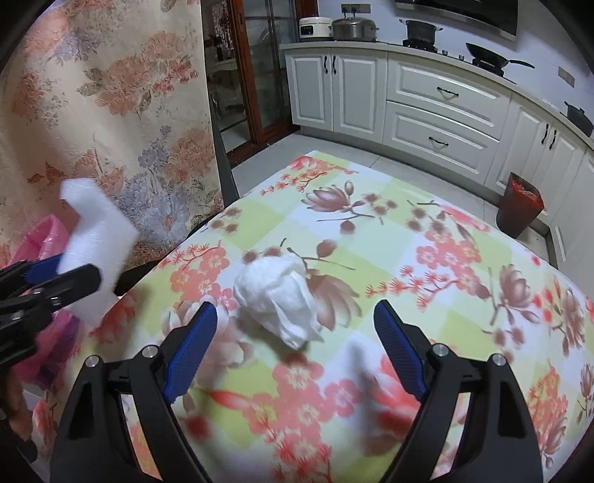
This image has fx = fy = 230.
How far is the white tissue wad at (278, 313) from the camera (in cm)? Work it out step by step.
Physical size ≈ 5.5 cm
Edges: (262, 257), (288, 346)
Apparent size = √((288 - 262)² + (346 - 257)²) = 93 px
Distance from the camera = focal length × physical size / apparent size = 230 × 5.5 / 93 = 13.6 cm
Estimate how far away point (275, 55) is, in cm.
139.4
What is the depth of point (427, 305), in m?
0.150
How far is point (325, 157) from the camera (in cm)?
30.0
